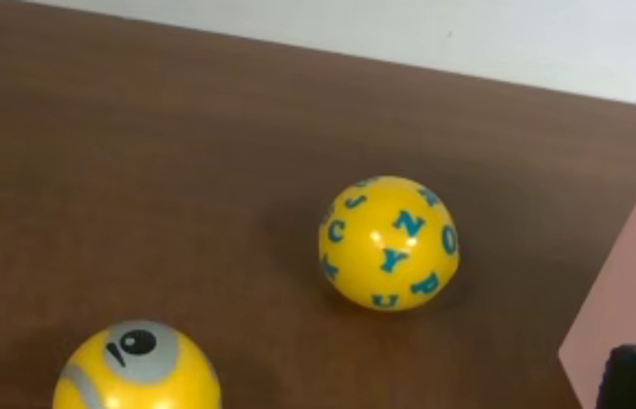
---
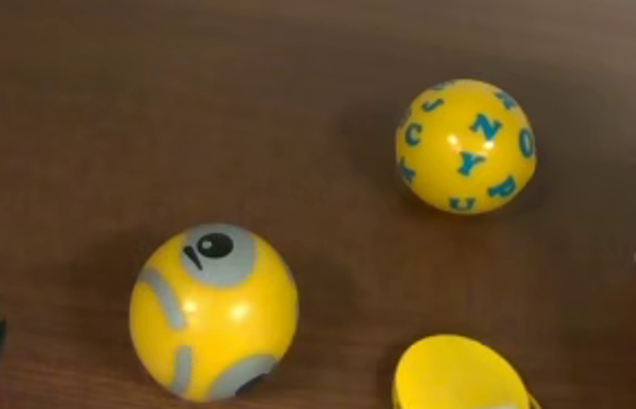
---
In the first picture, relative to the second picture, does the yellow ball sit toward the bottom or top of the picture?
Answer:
Bottom.
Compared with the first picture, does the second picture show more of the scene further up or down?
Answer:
Down.
